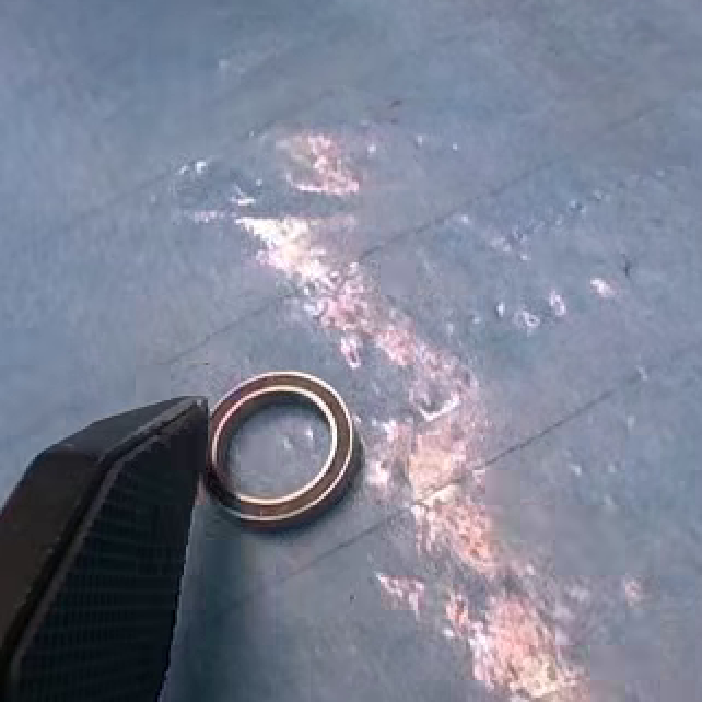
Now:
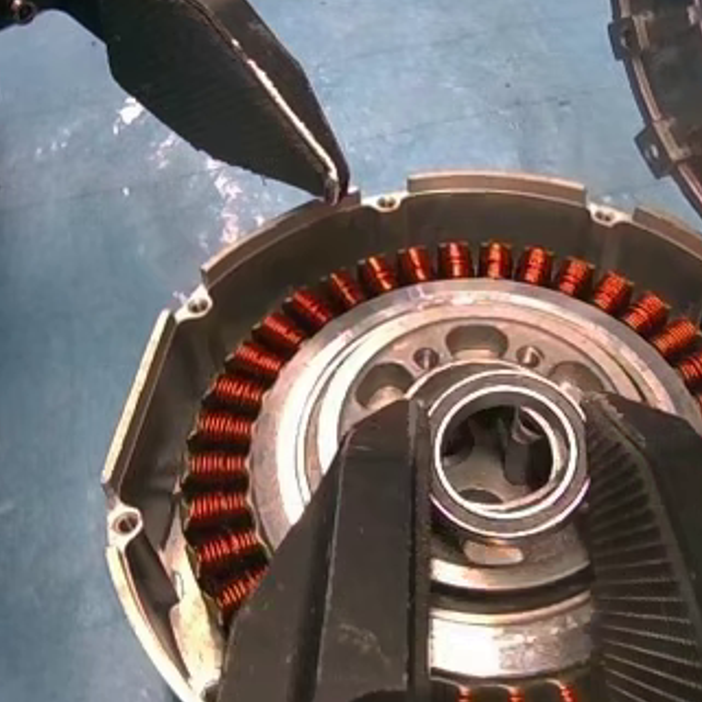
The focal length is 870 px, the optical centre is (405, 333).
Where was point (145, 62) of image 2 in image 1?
moved
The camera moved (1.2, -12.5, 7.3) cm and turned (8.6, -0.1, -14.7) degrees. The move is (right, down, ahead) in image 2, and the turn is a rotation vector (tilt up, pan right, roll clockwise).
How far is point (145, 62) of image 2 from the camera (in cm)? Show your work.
Same point in image 1: it moved, so can't triangulate
Depth by eye ≈ 13.3 cm
